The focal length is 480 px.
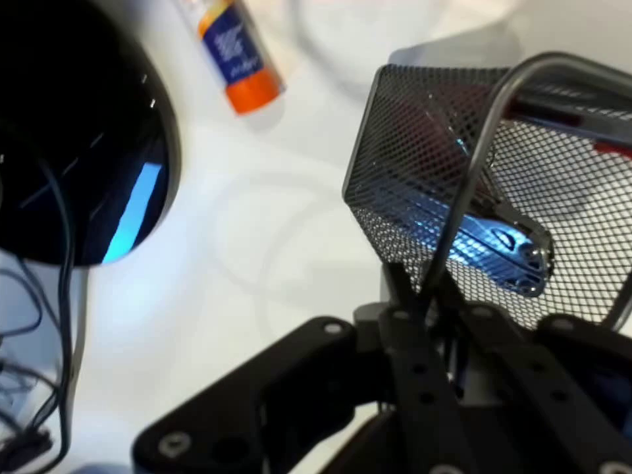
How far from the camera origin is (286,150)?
11.10 inches

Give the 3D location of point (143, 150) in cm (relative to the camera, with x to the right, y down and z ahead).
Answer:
(-9.9, -5.0, 28.2)

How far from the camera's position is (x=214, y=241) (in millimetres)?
326

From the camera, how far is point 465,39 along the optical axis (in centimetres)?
23.4

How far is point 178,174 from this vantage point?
0.986ft

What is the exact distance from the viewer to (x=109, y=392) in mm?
440

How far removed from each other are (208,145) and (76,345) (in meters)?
0.234

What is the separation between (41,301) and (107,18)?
0.235 meters

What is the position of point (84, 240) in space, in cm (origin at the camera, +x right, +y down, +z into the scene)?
(-15.5, 0.2, 32.8)

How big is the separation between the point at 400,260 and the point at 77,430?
44.2 cm

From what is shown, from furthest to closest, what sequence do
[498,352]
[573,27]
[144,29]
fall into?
1. [144,29]
2. [573,27]
3. [498,352]

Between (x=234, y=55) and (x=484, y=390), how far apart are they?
0.620 ft

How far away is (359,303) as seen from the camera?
34.0 cm

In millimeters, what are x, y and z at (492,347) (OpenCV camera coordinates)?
(39, 24, 105)

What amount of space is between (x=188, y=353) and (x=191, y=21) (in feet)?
0.851

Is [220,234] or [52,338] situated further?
[52,338]

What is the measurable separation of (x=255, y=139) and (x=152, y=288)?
149mm

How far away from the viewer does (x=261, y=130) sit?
0.277 metres

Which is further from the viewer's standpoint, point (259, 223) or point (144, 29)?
point (259, 223)

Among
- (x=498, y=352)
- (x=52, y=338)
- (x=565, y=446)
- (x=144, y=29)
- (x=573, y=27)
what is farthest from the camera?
(x=52, y=338)

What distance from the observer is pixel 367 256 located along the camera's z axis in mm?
315

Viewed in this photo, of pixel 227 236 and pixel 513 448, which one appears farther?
pixel 227 236

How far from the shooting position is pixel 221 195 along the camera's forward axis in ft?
1.002
